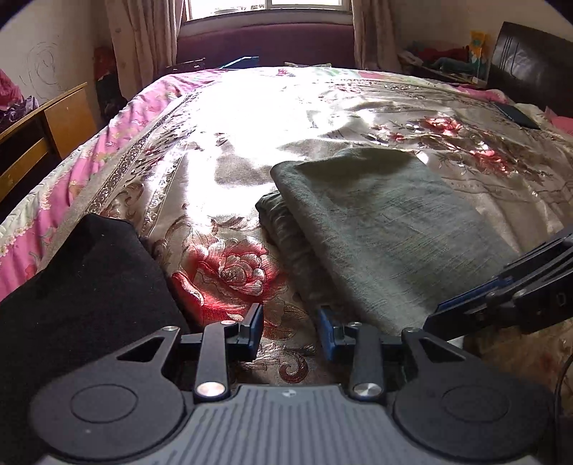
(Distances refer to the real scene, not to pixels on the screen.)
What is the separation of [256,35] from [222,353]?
2.23m

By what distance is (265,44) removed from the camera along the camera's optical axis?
1.61 m

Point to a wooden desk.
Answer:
[53, 121]

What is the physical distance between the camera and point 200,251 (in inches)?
8.76

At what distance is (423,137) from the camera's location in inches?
16.86

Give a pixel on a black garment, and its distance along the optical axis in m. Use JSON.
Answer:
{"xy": [78, 293], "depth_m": 0.166}

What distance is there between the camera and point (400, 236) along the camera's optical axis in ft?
0.66

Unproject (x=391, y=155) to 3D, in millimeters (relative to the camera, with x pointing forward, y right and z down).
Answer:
(268, 113, -102)

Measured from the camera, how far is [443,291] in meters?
0.17

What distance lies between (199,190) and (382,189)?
19.7 cm

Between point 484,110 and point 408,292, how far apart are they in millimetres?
884

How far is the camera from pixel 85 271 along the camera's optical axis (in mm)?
184

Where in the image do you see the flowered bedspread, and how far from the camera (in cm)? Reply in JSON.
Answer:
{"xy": [222, 165], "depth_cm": 32.6}

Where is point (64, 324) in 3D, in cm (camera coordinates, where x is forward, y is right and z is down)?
(14.0, -16.6, 5.7)

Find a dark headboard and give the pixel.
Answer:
(529, 60)

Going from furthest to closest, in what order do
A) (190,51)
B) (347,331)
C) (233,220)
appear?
(190,51)
(233,220)
(347,331)

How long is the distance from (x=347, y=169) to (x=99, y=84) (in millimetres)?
2393

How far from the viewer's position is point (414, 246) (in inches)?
7.60

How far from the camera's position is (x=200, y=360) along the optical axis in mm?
74

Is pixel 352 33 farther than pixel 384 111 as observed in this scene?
Yes

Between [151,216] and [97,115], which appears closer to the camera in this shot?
[151,216]
